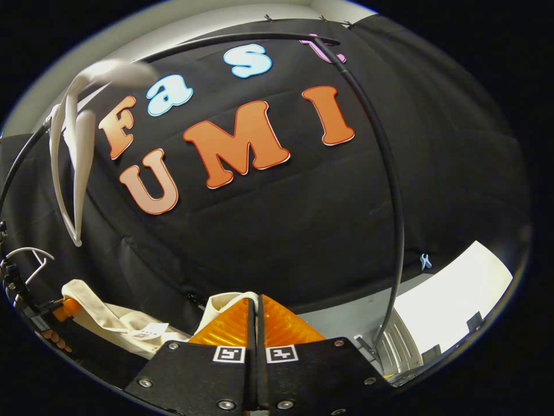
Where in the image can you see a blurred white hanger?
[77,149]

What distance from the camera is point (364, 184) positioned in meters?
0.772

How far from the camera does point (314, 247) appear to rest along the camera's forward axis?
873 mm

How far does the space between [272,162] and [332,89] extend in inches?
18.54

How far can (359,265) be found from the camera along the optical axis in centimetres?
94.7

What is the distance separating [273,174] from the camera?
0.728m

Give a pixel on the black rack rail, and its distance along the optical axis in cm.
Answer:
(390,174), 23.8 cm

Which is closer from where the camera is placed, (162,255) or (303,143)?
(303,143)

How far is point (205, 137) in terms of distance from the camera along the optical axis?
25.39 inches

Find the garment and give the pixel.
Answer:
[113, 323]

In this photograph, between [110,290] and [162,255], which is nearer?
[110,290]

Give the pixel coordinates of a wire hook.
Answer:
(27, 249)

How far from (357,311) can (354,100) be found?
1.315 metres

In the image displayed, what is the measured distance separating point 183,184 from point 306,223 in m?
0.577

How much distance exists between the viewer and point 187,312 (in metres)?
0.888

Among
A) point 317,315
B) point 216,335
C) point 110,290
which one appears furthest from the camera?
point 317,315

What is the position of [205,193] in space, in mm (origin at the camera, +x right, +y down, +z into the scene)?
(-306, -70, 740)

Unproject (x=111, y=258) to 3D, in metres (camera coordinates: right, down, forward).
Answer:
(-0.887, 0.314, 0.658)

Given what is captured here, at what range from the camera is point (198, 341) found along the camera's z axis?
68 millimetres

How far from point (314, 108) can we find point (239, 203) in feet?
1.823

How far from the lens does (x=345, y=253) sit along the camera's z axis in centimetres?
90.3
